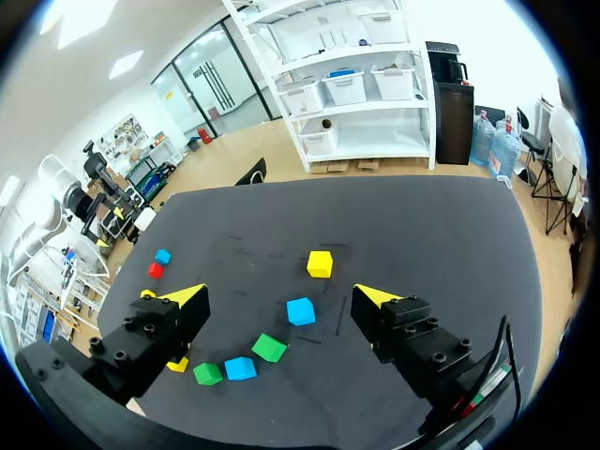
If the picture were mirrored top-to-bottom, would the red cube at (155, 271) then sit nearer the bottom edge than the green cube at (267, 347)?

yes

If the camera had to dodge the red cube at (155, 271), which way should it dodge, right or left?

right

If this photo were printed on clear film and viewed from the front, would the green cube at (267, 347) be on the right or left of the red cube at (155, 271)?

right

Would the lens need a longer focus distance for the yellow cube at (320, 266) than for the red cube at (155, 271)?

no

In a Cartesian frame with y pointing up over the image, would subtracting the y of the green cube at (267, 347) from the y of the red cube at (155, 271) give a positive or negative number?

positive

